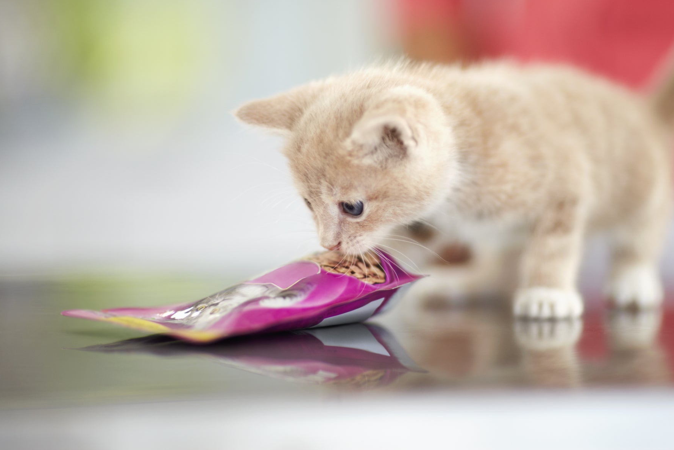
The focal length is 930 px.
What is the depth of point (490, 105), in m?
0.369
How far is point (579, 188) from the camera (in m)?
0.373
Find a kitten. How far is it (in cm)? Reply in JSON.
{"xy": [506, 157], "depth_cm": 36.1}
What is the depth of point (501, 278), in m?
0.442
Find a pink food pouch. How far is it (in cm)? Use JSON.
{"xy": [276, 300], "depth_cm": 28.7}
